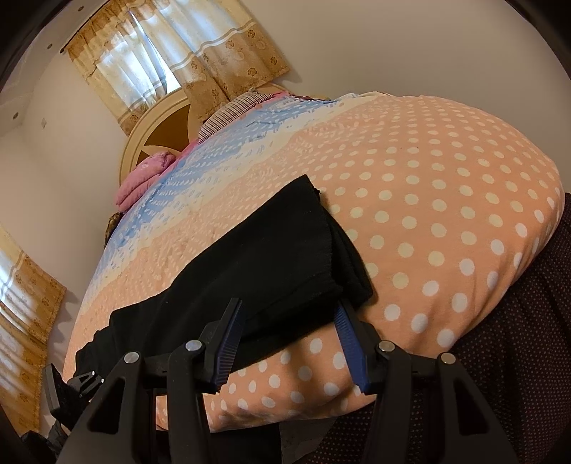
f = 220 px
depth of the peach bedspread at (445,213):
11cm
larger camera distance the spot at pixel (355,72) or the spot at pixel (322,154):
The spot at pixel (355,72)
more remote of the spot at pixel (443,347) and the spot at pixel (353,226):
The spot at pixel (353,226)
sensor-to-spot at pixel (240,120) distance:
115cm
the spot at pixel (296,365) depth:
12cm
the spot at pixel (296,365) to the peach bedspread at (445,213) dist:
14cm
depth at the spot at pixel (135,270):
48cm
